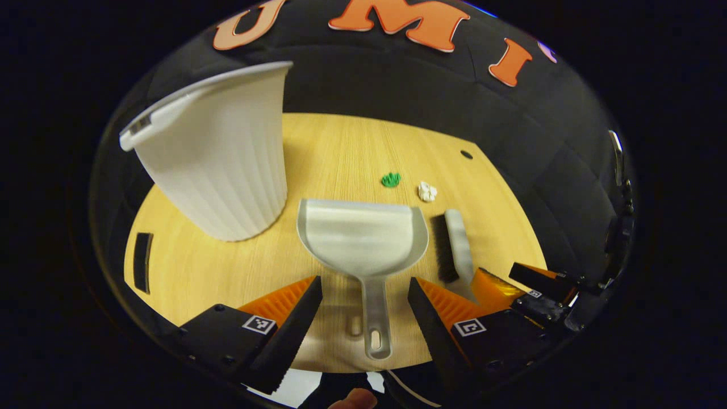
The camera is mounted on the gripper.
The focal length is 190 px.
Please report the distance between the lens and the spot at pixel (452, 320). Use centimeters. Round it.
7 centimeters
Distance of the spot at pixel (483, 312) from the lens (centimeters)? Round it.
7 centimeters
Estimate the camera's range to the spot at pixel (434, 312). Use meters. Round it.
0.09 meters
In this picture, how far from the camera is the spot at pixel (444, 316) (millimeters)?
80 millimeters
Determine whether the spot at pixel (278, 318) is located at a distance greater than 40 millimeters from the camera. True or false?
True
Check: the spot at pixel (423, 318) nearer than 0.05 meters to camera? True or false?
False
